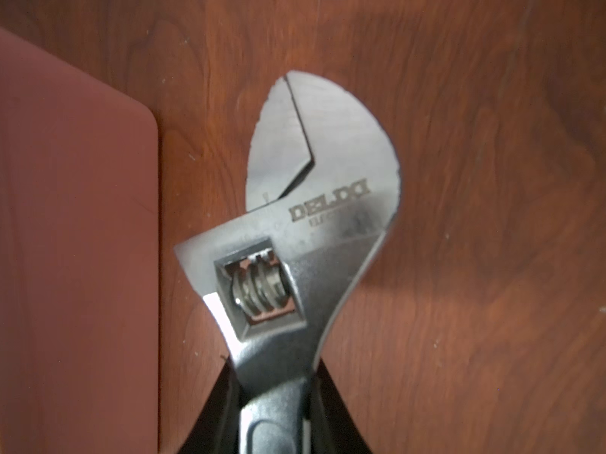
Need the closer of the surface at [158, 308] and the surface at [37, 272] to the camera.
The surface at [37, 272]
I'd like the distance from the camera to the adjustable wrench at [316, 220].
0.065 m
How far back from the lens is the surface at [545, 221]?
0.117 m
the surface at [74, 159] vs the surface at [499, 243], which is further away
The surface at [499, 243]
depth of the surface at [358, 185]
0.064 m
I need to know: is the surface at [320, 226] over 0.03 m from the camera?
Yes
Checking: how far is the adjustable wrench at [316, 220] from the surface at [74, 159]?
0.076 m
